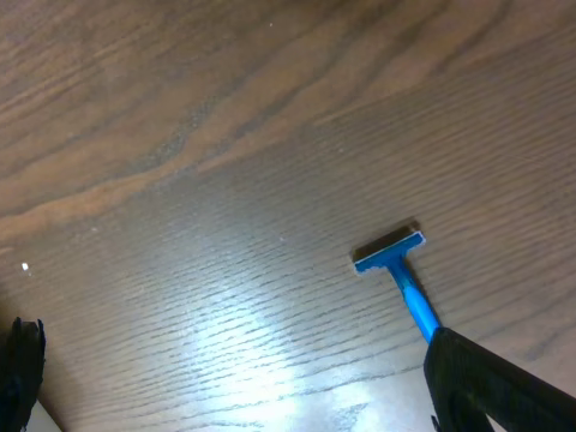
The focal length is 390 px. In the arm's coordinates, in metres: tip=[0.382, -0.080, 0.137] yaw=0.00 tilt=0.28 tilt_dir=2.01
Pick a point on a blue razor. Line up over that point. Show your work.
Blue razor: pixel (384, 253)
Where the gripper would land: (263, 228)
Error right in the picture ≈ 0.071 m
Error up in the picture ≈ -0.012 m
Picture right, in the arm's axes = (cos(yaw), sin(yaw)) = (cos(0.00), sin(0.00)) = (1.000, 0.000)
Picture up, in the arm's axes = (-sin(yaw), cos(yaw)) = (0.000, 1.000)
Move = error right × picture right + error up × picture up = 0.071 × (1.000, 0.000) + (-0.012) × (0.000, 1.000) = (0.071, -0.012) m
Goal = tip + move = (0.382, -0.080) + (0.071, -0.012) = (0.453, -0.092) m
Distance to move = √(0.071² + (-0.012)²) = 0.072 m
Lined up already (within 0.02 m)? 0.072 ≥ 0.02, so no
